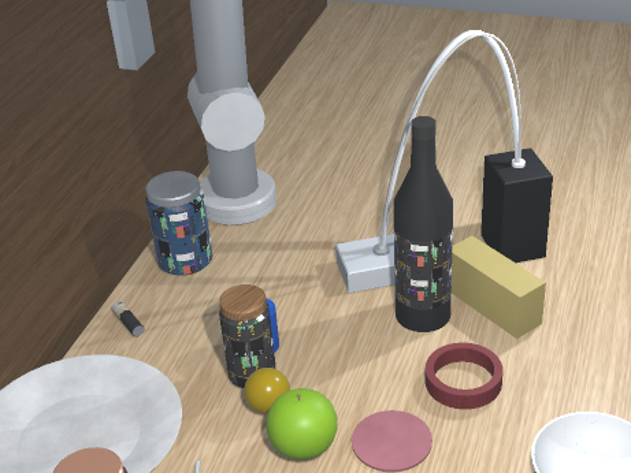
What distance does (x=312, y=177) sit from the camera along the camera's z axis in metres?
1.716

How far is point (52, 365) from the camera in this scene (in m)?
1.339

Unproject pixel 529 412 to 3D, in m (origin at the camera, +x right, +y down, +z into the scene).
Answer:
(0.261, 0.215, 1.248)

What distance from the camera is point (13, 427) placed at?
127.4 cm

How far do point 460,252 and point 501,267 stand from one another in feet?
0.208

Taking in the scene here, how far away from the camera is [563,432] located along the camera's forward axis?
118.5cm

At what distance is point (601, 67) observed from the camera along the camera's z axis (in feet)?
6.493

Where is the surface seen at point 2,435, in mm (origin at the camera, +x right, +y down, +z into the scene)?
(-378, 241, 1260)

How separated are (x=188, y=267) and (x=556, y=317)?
0.528 m

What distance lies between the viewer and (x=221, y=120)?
1.512m

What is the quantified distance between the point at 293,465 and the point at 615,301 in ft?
1.696

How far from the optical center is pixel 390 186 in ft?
4.540

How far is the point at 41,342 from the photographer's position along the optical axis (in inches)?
93.66

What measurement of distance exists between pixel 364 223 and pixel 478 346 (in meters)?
0.351

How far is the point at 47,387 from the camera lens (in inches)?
52.01

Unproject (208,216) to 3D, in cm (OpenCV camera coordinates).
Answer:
(-16.6, -3.1, 162.0)
